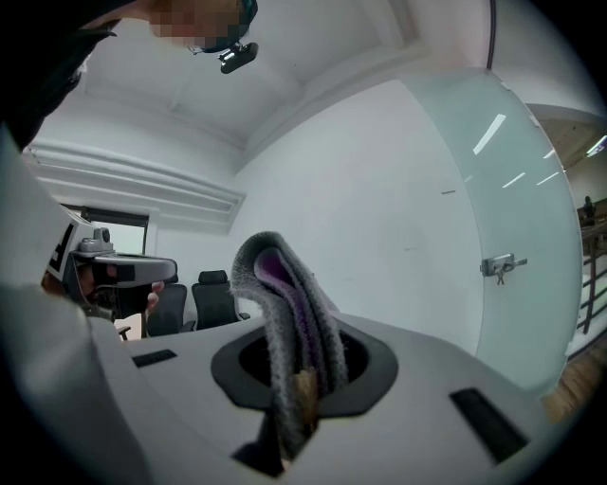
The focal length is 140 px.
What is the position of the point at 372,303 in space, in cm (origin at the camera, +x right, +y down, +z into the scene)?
(37.5, 35.7, 73.8)

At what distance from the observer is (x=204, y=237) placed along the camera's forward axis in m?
1.43

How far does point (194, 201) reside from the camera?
1245 mm

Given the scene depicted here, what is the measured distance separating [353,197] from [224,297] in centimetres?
149.7

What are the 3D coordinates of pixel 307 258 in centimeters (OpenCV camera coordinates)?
(1.0, 12.2, 102.0)

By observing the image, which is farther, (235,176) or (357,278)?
(235,176)

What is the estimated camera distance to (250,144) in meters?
1.73

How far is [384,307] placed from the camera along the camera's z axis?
69.4cm

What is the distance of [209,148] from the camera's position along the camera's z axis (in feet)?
4.80

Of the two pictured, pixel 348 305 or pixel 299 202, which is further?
pixel 299 202

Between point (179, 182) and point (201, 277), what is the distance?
916 millimetres

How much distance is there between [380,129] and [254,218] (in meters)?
1.34

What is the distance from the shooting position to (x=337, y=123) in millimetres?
974

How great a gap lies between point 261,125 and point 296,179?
139.0 cm

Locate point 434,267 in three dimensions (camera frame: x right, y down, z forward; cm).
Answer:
(64.7, 13.4, 57.3)

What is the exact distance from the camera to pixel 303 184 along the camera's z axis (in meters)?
1.10

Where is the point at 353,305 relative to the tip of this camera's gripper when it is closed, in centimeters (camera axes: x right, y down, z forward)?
(28.9, 33.5, 69.1)

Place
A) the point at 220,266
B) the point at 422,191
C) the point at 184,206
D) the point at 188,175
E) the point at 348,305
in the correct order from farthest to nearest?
the point at 220,266 → the point at 184,206 → the point at 188,175 → the point at 348,305 → the point at 422,191

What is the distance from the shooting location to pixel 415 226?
65.0 cm

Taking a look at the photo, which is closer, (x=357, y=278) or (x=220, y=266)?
(x=357, y=278)

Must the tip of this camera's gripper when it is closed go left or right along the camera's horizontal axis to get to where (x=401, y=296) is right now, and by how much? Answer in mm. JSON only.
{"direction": "right", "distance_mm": 513}

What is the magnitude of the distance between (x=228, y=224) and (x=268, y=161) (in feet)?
2.97

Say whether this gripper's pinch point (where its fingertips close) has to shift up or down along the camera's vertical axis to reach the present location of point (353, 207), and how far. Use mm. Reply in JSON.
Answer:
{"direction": "up", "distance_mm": 262}

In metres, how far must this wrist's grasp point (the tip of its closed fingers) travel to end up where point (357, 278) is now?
0.79

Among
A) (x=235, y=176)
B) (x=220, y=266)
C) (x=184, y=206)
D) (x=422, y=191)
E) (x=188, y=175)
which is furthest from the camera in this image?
(x=235, y=176)

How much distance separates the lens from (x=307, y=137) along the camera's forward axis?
3.726 ft

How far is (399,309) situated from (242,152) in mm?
2553
